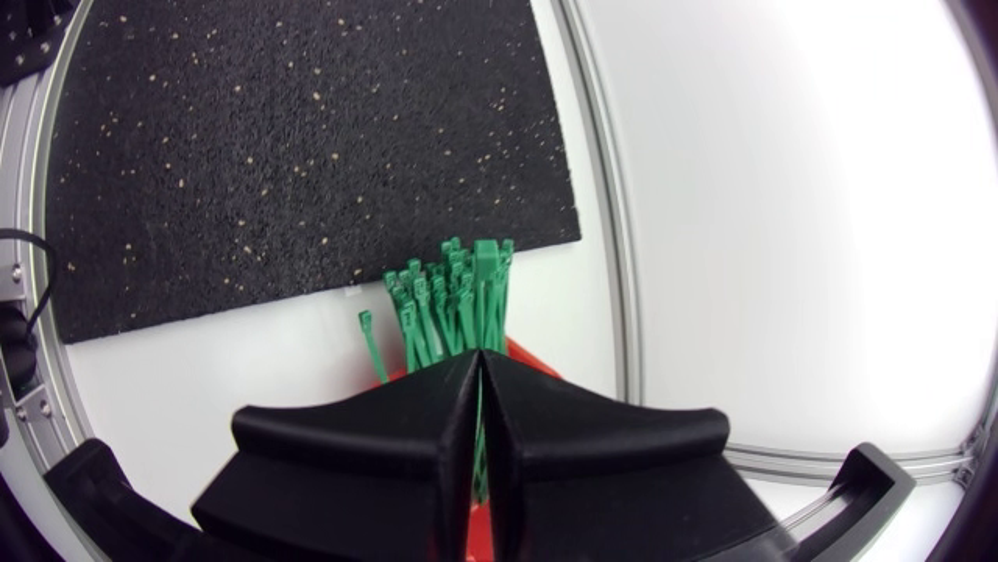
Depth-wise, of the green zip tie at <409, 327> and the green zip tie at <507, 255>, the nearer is the green zip tie at <409, 327>.
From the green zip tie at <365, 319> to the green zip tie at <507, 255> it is 121 millimeters.
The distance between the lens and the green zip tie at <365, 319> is 225 millimeters.
